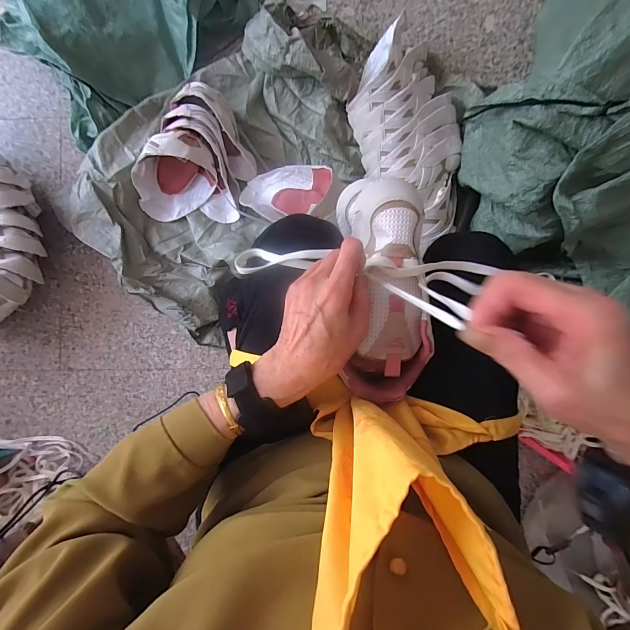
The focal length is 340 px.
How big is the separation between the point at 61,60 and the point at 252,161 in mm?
373

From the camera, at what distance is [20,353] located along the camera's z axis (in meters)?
0.717

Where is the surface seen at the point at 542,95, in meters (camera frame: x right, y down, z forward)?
(0.321, -0.311, 0.475)

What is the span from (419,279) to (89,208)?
0.652 m

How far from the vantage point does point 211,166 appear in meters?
0.662

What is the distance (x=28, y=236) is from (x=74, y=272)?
115 millimetres

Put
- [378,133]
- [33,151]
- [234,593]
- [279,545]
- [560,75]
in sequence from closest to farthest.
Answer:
1. [234,593]
2. [279,545]
3. [560,75]
4. [378,133]
5. [33,151]

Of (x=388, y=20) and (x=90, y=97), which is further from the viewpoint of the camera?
(x=388, y=20)

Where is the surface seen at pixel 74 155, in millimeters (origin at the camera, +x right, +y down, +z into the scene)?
(-511, -338, 713)

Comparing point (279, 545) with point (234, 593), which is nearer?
point (234, 593)

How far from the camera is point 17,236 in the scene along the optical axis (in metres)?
0.611

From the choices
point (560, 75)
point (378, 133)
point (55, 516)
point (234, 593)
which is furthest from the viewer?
point (378, 133)

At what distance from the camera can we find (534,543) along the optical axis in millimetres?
665

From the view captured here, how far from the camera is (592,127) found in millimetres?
470

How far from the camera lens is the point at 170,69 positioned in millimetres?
700

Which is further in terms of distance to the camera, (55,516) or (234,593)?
(55,516)

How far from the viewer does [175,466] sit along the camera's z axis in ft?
0.857

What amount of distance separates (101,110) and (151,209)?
7.87 inches

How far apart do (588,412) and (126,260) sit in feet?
2.450

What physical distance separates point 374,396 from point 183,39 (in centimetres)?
78.3

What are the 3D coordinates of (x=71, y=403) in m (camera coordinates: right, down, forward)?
(-0.520, 0.189, 0.717)

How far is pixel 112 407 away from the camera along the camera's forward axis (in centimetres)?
72.0

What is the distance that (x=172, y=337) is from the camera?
732mm
